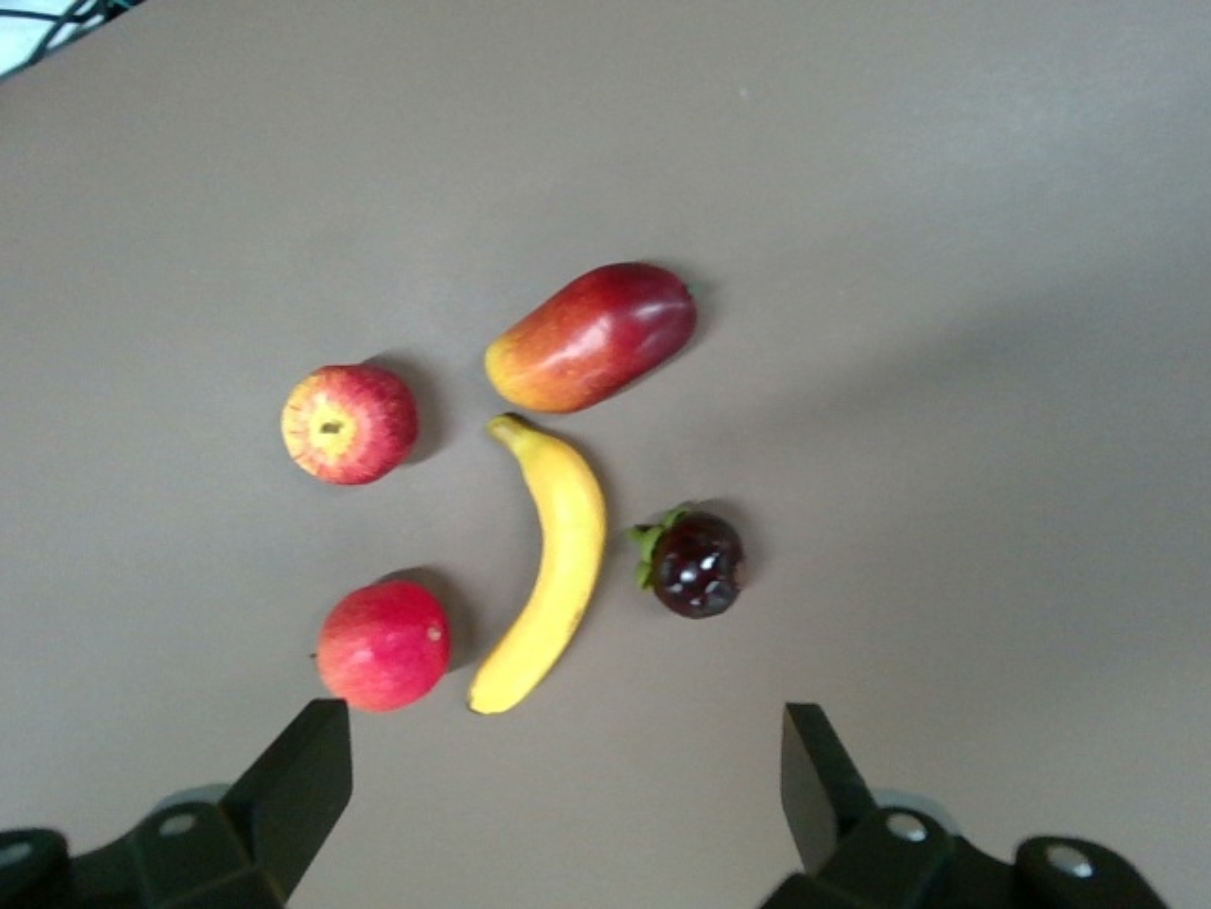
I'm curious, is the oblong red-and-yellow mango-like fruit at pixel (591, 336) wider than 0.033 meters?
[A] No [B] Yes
B
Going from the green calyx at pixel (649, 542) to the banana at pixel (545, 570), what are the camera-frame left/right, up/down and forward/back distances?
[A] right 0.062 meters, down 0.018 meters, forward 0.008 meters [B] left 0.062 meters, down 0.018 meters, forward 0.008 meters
B
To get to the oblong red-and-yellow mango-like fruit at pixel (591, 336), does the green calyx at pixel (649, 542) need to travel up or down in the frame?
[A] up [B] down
A
